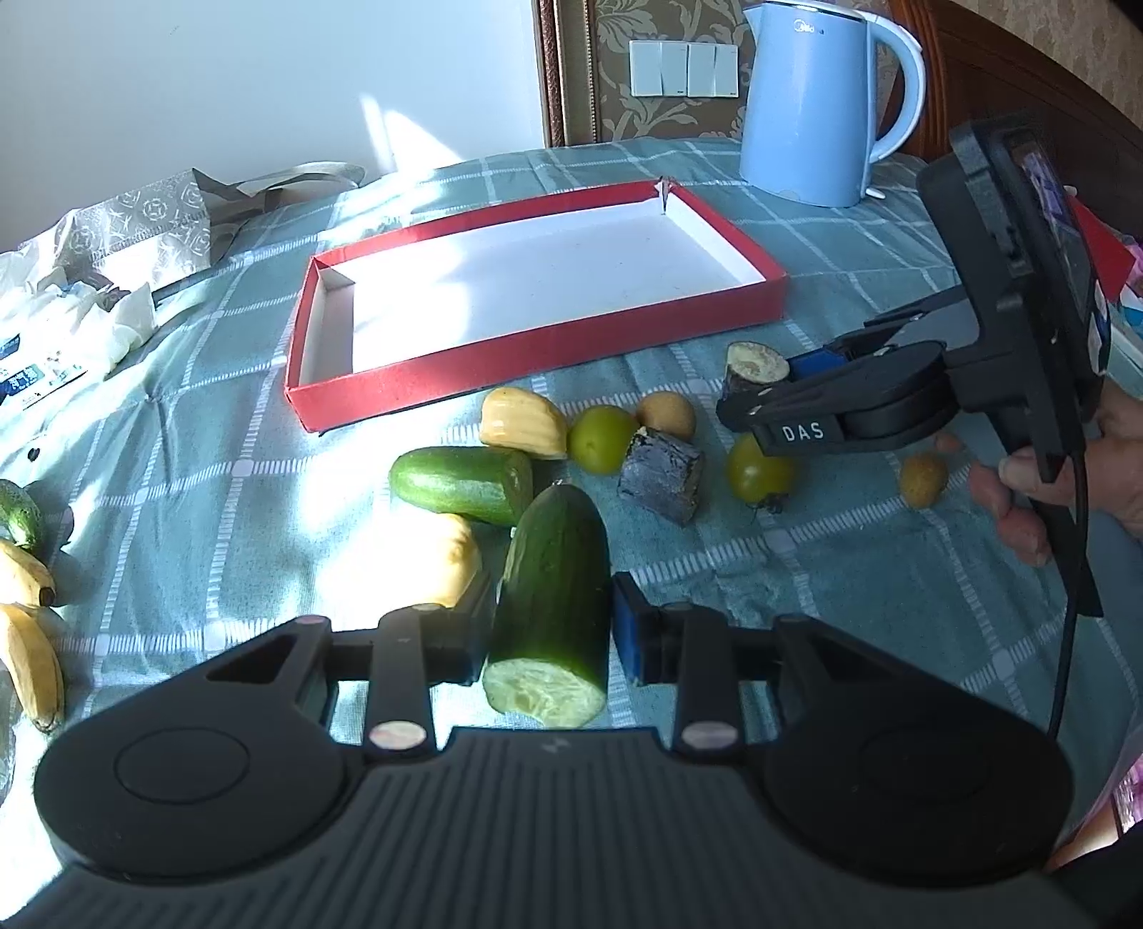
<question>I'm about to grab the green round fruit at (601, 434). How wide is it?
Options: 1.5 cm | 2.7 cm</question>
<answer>2.7 cm</answer>
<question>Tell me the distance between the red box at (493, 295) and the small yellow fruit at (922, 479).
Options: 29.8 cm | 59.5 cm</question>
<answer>29.8 cm</answer>
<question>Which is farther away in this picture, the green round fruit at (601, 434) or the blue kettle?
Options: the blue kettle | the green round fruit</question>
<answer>the blue kettle</answer>
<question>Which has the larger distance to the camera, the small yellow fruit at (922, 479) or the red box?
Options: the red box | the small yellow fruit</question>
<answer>the red box</answer>
